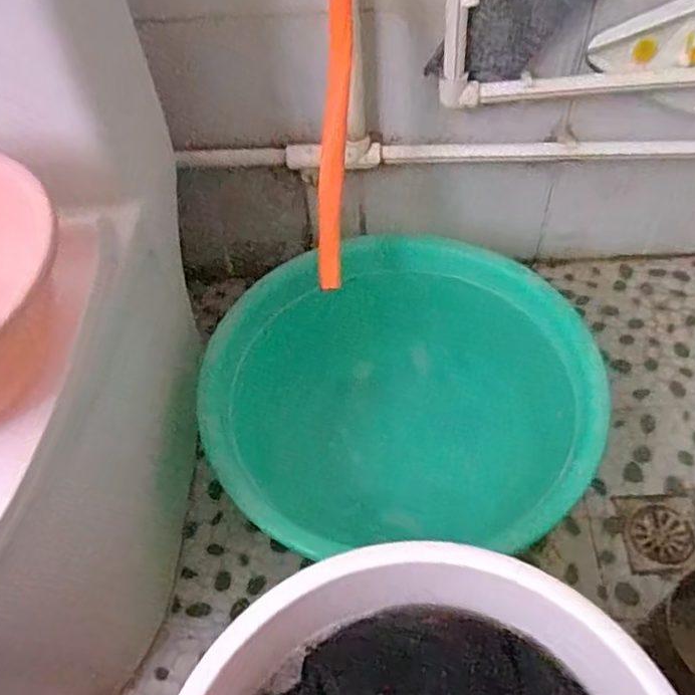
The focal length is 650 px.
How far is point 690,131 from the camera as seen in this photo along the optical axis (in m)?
0.919

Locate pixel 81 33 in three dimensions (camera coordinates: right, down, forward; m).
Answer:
(-0.237, -0.280, 0.599)

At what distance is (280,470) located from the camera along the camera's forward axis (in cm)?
74.7

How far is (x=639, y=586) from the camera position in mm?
783

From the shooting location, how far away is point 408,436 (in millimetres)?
799

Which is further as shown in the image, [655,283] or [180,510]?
[655,283]

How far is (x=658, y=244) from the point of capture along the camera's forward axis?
108.5 cm

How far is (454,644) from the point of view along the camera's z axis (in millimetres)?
468

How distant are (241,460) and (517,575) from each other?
36.9cm

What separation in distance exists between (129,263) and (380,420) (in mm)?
346

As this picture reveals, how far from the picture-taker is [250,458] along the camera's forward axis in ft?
2.445

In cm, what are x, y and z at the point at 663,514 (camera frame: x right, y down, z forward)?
(42.0, 22.3, 83.9)

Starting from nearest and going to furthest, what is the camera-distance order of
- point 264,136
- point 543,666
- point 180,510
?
point 543,666, point 180,510, point 264,136

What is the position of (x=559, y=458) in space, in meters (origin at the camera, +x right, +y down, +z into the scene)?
(0.243, 0.127, 0.728)

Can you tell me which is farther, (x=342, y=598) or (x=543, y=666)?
(x=342, y=598)

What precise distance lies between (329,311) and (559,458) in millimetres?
342

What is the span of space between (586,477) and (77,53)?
2.159ft

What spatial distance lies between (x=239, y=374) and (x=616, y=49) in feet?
2.051

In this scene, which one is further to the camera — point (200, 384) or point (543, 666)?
point (200, 384)

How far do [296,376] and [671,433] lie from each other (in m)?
0.544

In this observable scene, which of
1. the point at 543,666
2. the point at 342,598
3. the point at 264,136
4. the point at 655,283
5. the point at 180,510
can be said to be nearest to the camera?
the point at 543,666

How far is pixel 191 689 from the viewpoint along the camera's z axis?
41.5 cm

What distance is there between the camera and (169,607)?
2.637 ft
